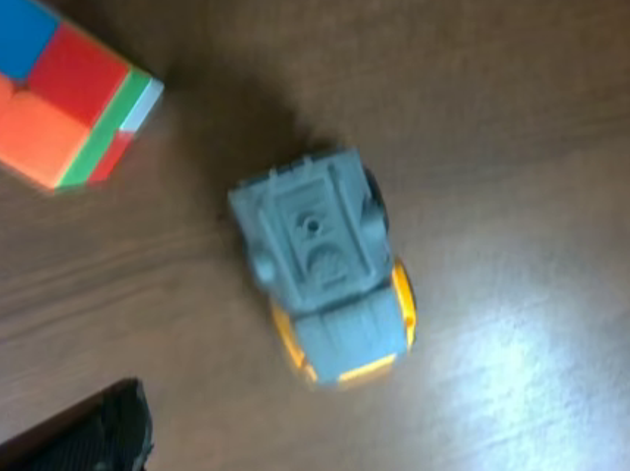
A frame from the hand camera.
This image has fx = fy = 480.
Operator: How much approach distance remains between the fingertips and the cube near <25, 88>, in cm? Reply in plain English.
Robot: Looking down the gripper's axis, the fingertips are behind the cube near <25, 88> by 8.7 cm.
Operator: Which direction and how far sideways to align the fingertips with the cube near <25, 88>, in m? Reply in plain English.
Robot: The left/right gap between the gripper fingers and the cube near <25, 88> measures 0.116 m left.
